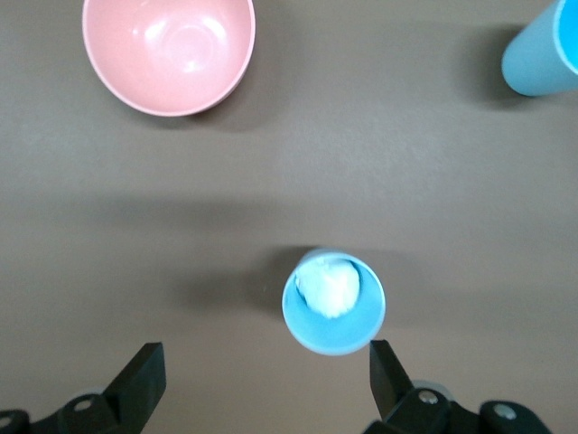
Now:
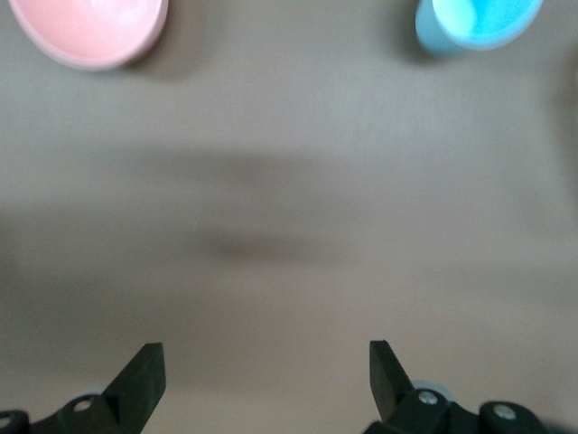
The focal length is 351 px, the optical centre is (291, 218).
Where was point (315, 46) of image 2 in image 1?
[398, 92]
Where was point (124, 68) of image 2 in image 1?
[191, 119]
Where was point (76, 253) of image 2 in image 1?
[127, 325]
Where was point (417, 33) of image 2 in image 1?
[503, 74]
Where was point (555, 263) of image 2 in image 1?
out of view
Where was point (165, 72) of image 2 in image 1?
[237, 123]
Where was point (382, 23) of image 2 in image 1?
[466, 67]
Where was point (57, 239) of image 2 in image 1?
[106, 309]
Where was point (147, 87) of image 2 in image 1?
[216, 139]
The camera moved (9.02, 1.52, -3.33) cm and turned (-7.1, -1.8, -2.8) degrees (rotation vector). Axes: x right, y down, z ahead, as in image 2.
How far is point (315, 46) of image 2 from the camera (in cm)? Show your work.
Same point in image 1: (398, 92)
Lens distortion: small
Without the rotation = (398, 92) rotated by (7.1, 1.8, 2.8) degrees = (424, 45)
Disparity in x = 424 - 315 = 109 px
Pixels from centre = 424 - 291 = 133 px
Depth = (focal length × move right - pixels from centre × move ahead) / disparity = (351 × 9.02 - 133 × (-3.33)) / 109 = (3166.02 - (-442.89)) / 109 = 3608.91 / 109 = 33.1 cm
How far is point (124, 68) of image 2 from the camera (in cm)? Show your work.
Same point in image 1: (191, 119)
Lens distortion: small
Without the rotation = (191, 119) rotated by (7.1, 1.8, 2.8) degrees = (205, 66)
Disparity in x = 205 - 124 = 81 px
Pixels from centre = 205 - 291 = -86 px
Depth = (focal length × move right - pixels from centre × move ahead) / disparity = (351 × 9.02 - (-86) × (-3.33)) / 81 = (3166.02 - 286.38) / 81 = 2879.64 / 81 = 35.6 cm
